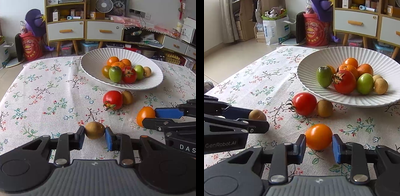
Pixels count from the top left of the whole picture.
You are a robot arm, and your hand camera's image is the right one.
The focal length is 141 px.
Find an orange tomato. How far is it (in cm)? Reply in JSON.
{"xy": [319, 136], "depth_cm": 13.8}
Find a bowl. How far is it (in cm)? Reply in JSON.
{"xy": [391, 65], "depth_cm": 26.2}
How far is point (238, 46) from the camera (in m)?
1.652
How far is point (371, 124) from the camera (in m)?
0.197
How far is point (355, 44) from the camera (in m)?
1.122
